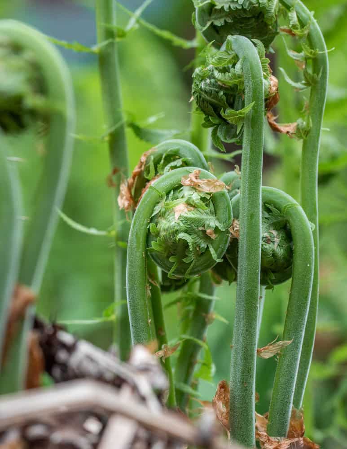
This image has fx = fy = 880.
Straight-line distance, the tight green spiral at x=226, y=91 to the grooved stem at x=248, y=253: 0.056 m.
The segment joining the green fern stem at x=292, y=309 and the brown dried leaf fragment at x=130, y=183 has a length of 0.076 m.
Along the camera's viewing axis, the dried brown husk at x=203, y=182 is 0.298 m out.
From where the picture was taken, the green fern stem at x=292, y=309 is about 0.304 m away.
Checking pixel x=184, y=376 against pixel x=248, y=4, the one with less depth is pixel x=248, y=4.
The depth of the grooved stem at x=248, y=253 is 0.295 m.
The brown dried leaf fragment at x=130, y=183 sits 0.327 m from the camera.
